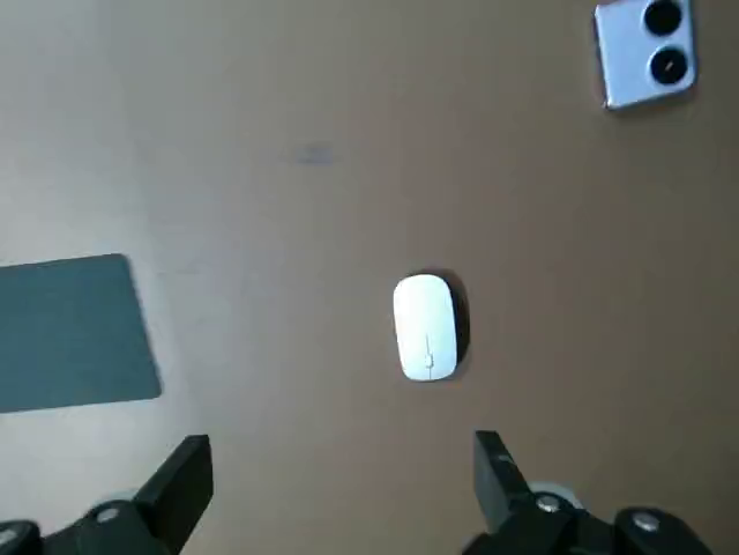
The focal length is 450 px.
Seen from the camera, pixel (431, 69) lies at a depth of 40.5 cm.
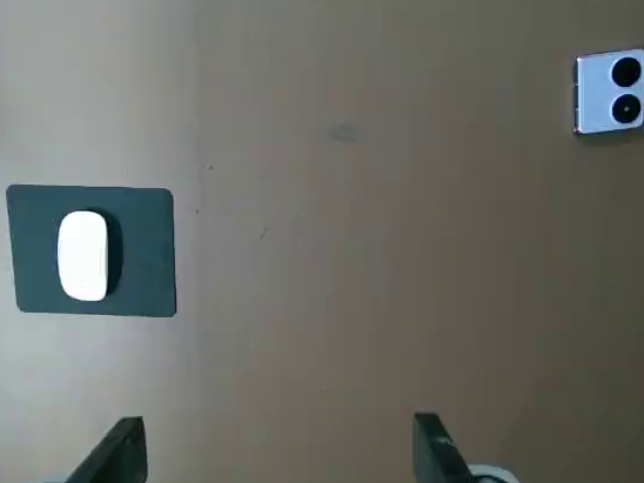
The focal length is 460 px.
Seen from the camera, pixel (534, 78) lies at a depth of 54.0 cm.
